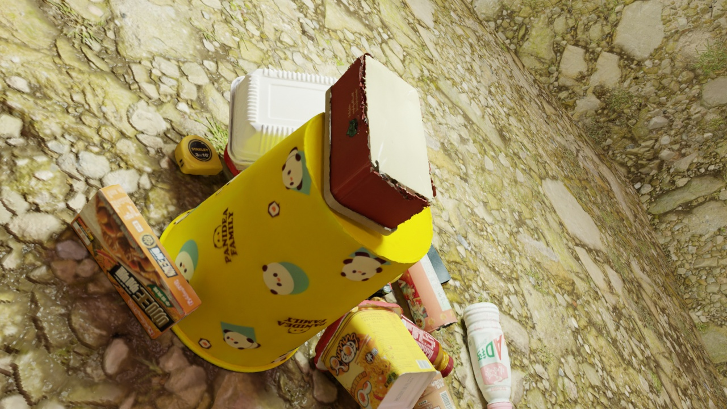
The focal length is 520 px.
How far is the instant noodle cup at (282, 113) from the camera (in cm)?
69.0
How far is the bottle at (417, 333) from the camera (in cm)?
80.9
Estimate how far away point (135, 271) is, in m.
0.530
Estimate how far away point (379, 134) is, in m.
0.465
